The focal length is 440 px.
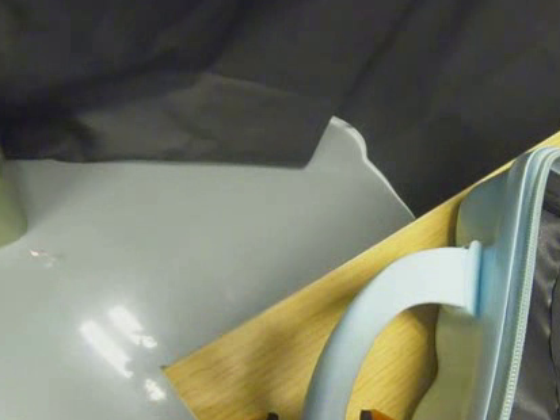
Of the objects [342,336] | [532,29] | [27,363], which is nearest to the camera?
[342,336]

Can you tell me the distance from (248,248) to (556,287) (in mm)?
769

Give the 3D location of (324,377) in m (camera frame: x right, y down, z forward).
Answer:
(0.012, 0.054, 0.115)

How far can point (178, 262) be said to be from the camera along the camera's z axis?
869 mm

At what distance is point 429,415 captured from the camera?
0.505 feet

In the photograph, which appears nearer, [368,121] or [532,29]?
[532,29]

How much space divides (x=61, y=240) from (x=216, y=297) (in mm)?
350

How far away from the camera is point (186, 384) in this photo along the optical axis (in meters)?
0.149

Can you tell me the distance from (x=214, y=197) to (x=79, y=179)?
0.301 m

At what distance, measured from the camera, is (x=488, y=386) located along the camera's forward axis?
121 millimetres

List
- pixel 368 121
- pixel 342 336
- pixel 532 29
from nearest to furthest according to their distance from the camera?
pixel 342 336
pixel 532 29
pixel 368 121

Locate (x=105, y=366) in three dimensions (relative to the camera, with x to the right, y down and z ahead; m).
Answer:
(-0.355, 0.338, 0.757)

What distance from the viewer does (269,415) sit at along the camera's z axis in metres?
0.131

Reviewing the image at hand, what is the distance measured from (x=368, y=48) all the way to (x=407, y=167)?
0.340 meters

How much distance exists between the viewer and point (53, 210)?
32.14 inches

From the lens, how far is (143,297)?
2.706ft

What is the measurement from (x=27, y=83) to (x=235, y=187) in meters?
0.545

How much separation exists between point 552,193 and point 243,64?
24.34 inches

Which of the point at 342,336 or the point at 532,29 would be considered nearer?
the point at 342,336

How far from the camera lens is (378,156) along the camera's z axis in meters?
1.008

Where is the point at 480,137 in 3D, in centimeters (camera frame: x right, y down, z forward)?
(39.1, -17.1, 78.3)

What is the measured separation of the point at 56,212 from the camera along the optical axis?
2.680ft
